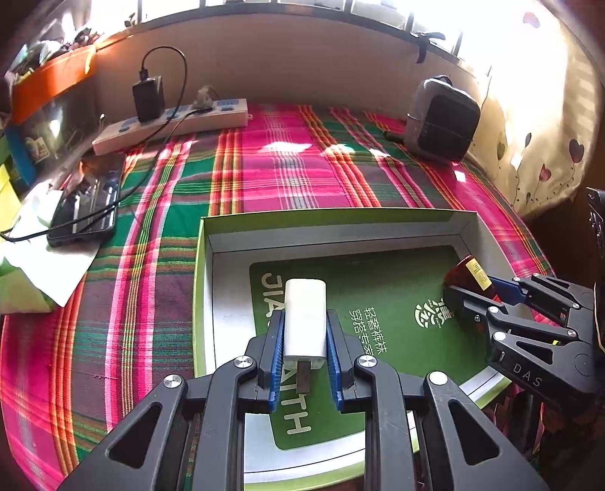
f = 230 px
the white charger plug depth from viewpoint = 4.1 inches.
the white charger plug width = 0.7 inches.
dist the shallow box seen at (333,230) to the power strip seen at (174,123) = 10.9 inches.
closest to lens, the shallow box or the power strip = The shallow box.
